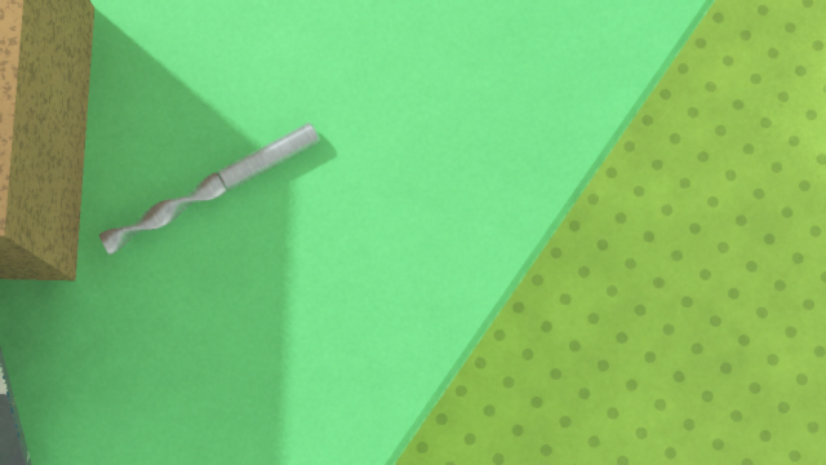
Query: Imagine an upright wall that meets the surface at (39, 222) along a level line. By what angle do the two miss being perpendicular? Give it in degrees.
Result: 90 degrees
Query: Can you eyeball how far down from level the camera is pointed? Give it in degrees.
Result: 79 degrees
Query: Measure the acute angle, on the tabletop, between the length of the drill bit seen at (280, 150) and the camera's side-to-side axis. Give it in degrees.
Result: 29 degrees
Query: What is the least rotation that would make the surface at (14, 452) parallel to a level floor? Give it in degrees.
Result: 51 degrees
